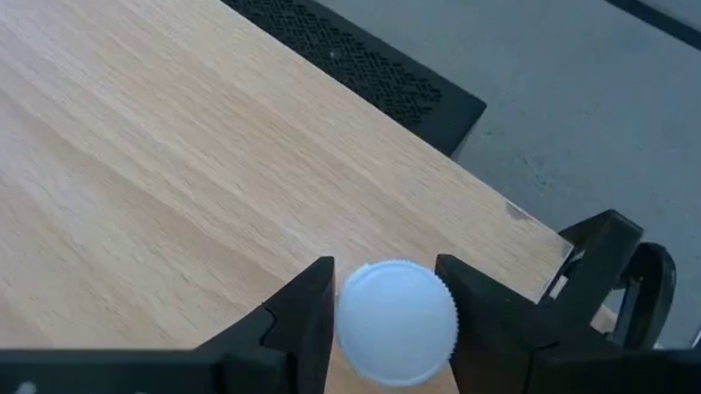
What depth does the camera see point (291, 120) at? Measure in metres. Return JSON. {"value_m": 0.167}
What depth does the camera see point (471, 212) at? Measure in metres. Return JSON. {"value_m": 0.153}
What depth does the camera see point (188, 133) at? Measure in metres. Return JSON. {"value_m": 0.167}
What depth does the camera see point (146, 33) at? Measure in metres. Return JSON. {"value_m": 0.184}
What depth does the camera see point (219, 212) at? Measure in metres. Return JSON. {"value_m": 0.155}
What depth does the camera see point (503, 243) at? Measure in metres. Return JSON. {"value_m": 0.149}
